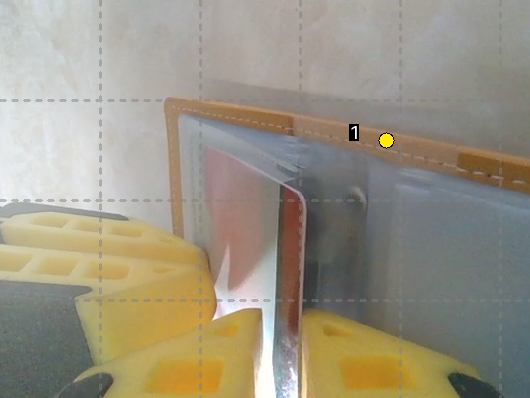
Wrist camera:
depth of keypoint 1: 0.091 metres
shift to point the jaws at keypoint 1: 0.022 metres right; 0.039 metres up
